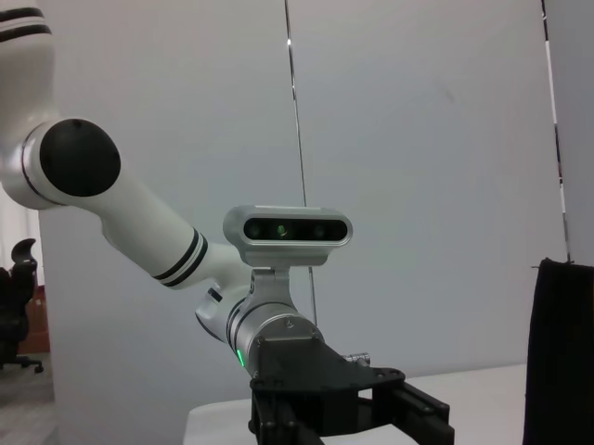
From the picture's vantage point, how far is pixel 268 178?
2.777 feet

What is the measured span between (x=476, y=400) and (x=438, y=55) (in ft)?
1.668

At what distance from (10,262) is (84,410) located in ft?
10.676

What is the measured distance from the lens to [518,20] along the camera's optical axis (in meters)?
0.881

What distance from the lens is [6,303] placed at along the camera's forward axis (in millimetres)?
3309

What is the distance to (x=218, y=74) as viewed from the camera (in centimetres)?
84.1

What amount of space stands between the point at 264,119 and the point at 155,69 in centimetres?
17.3

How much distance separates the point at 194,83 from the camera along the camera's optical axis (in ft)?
2.747

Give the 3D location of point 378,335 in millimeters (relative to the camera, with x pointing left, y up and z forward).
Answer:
(-115, -171, 863)

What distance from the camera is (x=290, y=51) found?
0.853 m

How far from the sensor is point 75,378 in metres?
0.818

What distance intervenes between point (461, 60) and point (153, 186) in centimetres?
50.7

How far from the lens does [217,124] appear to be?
2.758 ft

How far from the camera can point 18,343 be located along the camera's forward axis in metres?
3.346

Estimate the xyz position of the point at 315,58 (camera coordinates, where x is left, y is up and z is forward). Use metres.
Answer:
(-0.018, 0.250, 0.854)

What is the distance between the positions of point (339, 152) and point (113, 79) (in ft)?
1.141

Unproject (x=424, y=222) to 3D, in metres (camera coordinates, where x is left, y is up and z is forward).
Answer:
(-0.188, 0.001, 0.870)

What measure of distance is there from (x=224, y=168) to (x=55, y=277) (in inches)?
11.38
